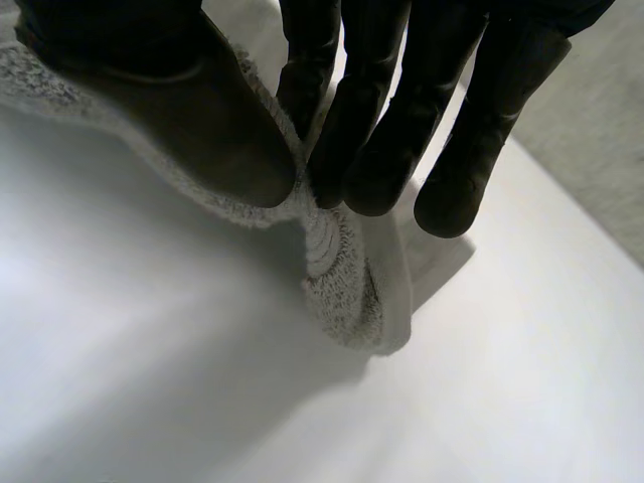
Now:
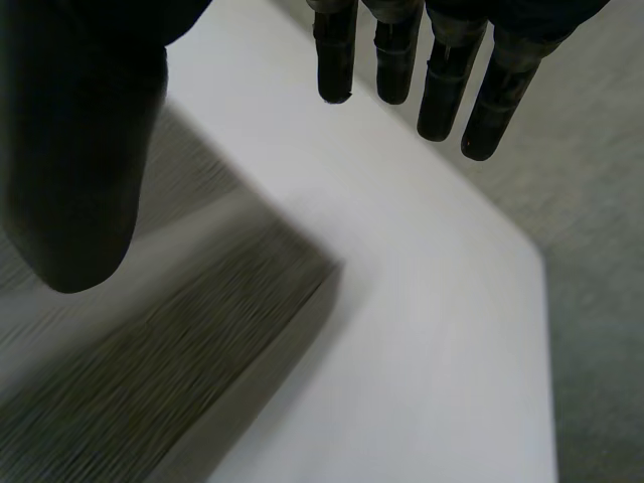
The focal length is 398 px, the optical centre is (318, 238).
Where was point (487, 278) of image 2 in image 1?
[632, 346]
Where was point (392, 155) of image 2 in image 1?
[546, 219]
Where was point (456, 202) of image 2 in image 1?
[603, 267]
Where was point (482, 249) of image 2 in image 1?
[628, 316]
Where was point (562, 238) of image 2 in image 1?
out of view
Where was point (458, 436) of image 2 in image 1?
out of view
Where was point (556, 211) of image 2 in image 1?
out of view
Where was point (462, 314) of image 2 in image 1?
[608, 378]
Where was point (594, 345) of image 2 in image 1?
out of view
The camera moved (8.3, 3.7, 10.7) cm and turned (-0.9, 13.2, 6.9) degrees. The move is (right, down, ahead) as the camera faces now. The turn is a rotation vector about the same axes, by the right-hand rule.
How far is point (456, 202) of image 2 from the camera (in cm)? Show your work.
Match in image 1: (603, 267)
Lens distortion: small
With the camera's turn undone = (603, 267) rotated by (0.9, -13.2, -6.9) degrees = (483, 232)
Parallax in y = 232 − 202 = 30 px
Pixels from centre = 232 − 238 = -6 px
Depth = (focal length × move down − pixels from centre × move ahead) / parallax = (398 × 3.7 − (-6) × 10.7) / 30 = (1472.6 − (-64.2)) / 30 = 1536.8 / 30 = 51.2 cm
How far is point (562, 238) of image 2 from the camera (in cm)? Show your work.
Match in image 1: out of view, so can't triangulate
Estimated depth ≈ 57.6 cm
